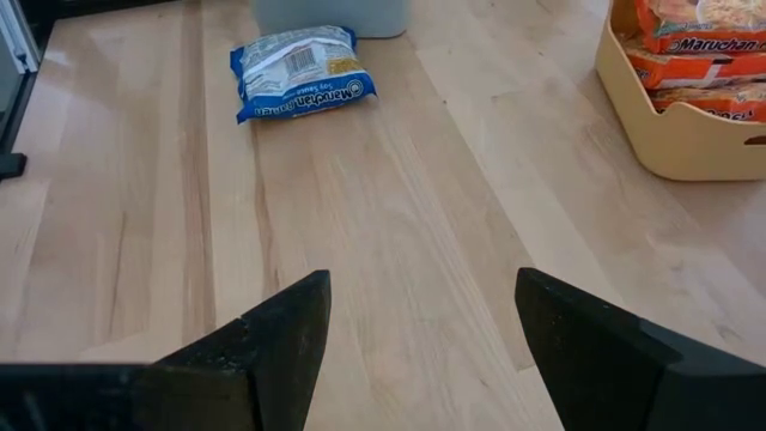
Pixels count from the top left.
Prompt: I need to center on the red-and-yellow packet @ (666, 71). Shift left or right?
Response: right

Prompt: The yellow bin @ (695, 145) within 20 centimeters of the fingers' ends?
Response: no

Prompt: With depth held fixed, what translation aligns the gripper with the pale grey plastic bin @ (376, 18) in cm?
Response: 2.0 to the left, then 11.2 up

Prompt: How far should the hand move laterally to line up with the orange Maruchan packet @ (687, 25) in cm?
Response: 22.6 to the right

Prompt: how far do the fingers have to go forward to get to the red-and-yellow packet @ (666, 71)
In cm, please. Number only.
Response: 23.0

